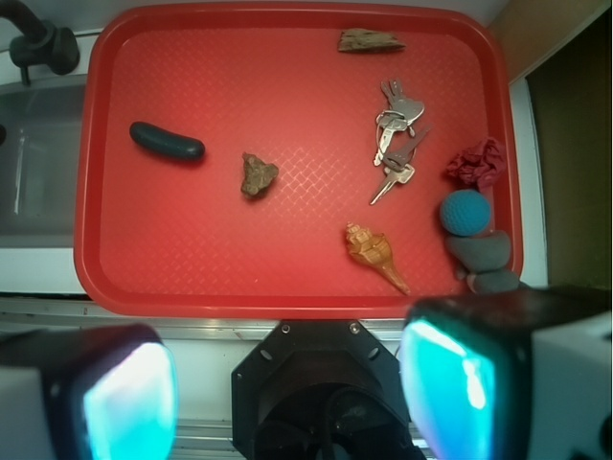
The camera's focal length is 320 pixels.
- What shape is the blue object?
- Round, like a ball.
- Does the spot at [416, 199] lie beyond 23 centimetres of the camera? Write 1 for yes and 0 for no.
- 1
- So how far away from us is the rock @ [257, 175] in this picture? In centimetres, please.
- The camera is 27.2 centimetres from the rock @ [257, 175].
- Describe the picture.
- A robot gripper's camera looks down at a red tray holding a few small objects, next to a sink.
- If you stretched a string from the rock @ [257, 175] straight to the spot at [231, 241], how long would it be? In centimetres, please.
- 6.3 centimetres
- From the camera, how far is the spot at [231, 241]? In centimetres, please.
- Looks like 28.4 centimetres.
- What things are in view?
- A red tray with keys, a spiral shell, a blue ball, grey stones, a brown lump, a dark green elongated object, a piece of wood and a crumpled dark red item, plus a sink and tap beside it and the gripper in front.
